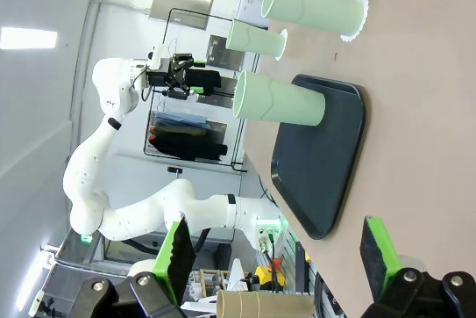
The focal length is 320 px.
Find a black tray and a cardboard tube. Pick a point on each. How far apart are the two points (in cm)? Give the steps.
Black tray: pixel (314, 157), depth ~ 59.1 cm
Cardboard tube: pixel (238, 307), depth ~ 69.4 cm
Difference in the image plane ~ 40.6 cm
Depth difference = 69.4 - 59.1 = 10.3 cm
Total distance = sqrt(difference in the image plane**2 + depth difference**2) = sqrt(40.6**2 + 10.3**2) = 41.9 cm
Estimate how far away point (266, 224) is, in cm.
101.7
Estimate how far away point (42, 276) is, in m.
2.759
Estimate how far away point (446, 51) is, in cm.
31.1
